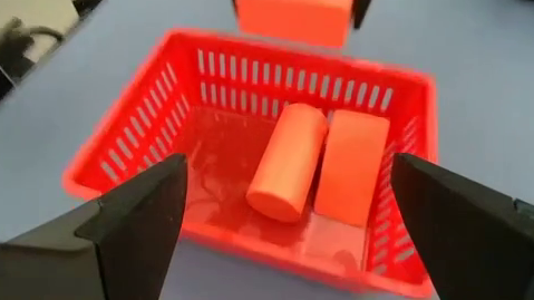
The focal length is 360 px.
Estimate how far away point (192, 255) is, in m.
0.18
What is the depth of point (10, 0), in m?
1.69
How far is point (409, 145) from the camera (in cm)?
17.0
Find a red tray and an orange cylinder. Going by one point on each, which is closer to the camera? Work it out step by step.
Red tray: at (197, 108), depth ≈ 23.9 cm
Orange cylinder: at (277, 196), depth ≈ 17.0 cm
Compare the depths: 17.0 < 23.9
Answer: orange cylinder
